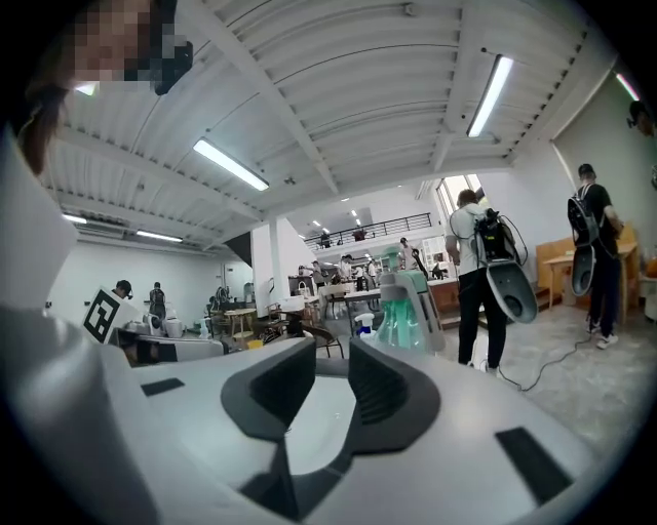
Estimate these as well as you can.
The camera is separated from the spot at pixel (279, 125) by 144 centimetres.
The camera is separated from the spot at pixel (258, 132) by 146 centimetres.
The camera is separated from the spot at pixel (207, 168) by 176 centimetres.
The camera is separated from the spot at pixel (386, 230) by 445 centimetres.
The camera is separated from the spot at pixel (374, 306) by 268 centimetres.
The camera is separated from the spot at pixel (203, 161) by 160 centimetres.
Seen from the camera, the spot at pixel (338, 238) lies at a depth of 466 centimetres.
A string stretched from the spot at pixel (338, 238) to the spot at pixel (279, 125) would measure 345 centimetres.
